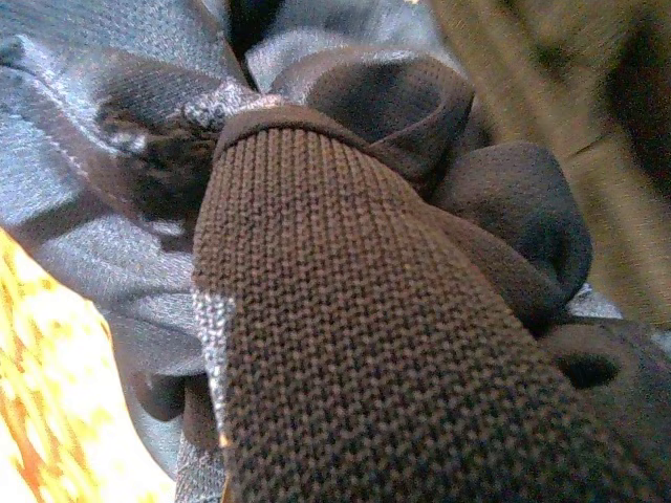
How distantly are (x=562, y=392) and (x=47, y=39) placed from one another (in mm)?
123

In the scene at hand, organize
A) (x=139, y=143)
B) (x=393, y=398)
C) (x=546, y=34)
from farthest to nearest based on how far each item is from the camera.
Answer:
(x=546, y=34) → (x=139, y=143) → (x=393, y=398)

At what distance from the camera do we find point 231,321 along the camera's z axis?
0.223 feet

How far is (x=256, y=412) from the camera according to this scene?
2.43 inches

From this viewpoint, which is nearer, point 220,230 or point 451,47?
point 220,230

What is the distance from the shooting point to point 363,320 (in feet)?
0.221

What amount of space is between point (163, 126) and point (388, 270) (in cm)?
5.8

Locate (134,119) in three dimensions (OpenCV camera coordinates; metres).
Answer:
(-0.042, -0.029, 0.087)

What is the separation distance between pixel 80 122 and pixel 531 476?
105 mm

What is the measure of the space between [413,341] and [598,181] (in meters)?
0.115

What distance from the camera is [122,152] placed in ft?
0.280

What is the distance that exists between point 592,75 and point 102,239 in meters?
0.160

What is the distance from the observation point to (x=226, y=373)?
6.5 centimetres

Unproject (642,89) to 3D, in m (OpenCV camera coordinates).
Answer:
(0.104, -0.056, 0.136)

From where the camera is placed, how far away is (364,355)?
6.5 centimetres

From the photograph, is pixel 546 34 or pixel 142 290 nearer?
pixel 142 290

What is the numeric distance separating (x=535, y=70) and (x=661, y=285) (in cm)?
8.4

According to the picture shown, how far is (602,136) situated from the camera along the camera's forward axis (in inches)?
5.54

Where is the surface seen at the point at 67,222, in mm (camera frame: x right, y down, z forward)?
(-61, -8, 94)

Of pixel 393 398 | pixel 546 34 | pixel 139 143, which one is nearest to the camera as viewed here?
pixel 393 398

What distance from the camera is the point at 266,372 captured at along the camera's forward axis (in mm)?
64

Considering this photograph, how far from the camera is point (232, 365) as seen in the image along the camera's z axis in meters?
0.065

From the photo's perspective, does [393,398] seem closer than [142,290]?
Yes
